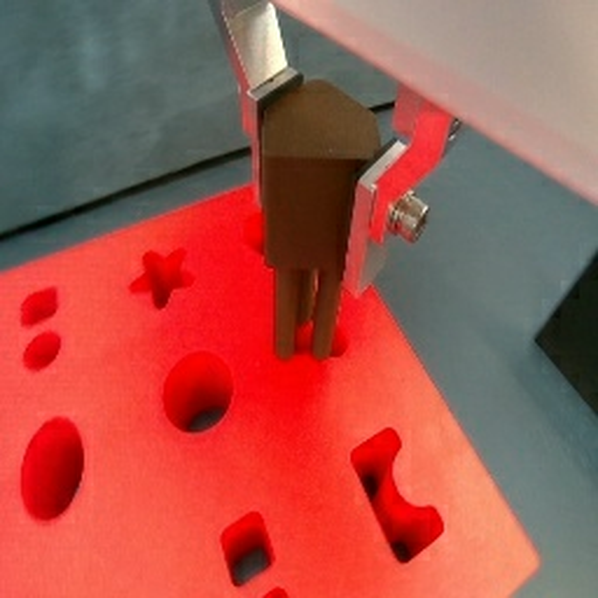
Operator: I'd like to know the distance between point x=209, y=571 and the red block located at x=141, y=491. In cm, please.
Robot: 4.1cm or so.
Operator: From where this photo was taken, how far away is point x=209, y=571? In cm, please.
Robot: That's 14.7cm.
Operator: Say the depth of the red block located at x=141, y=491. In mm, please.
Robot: Its depth is about 161mm.
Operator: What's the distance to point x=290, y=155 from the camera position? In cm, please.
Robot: Looks like 11.7cm.
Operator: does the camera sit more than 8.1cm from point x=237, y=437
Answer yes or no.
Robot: yes
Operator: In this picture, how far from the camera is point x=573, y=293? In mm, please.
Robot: Its depth is about 237mm.
